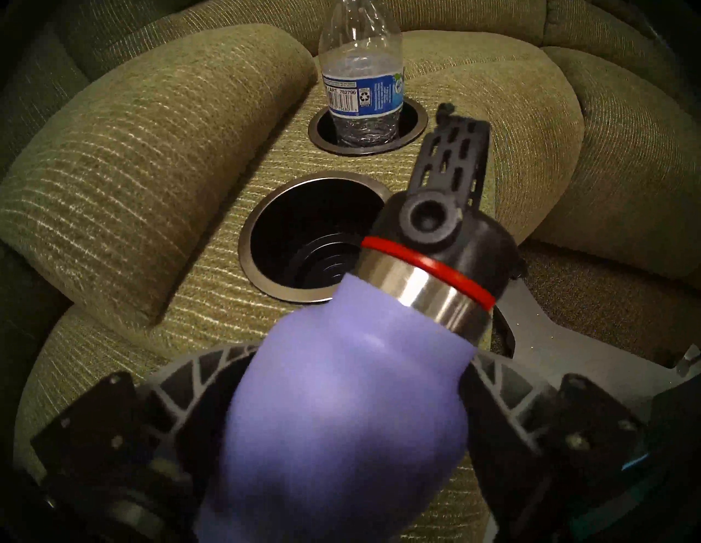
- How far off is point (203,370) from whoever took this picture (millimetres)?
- Approximately 81 millimetres
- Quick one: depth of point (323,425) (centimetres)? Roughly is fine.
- Approximately 7 centimetres
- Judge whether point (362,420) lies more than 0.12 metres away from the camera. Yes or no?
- No
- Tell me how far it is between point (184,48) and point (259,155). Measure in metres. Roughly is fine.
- Approximately 0.12 metres
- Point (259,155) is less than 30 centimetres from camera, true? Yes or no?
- Yes
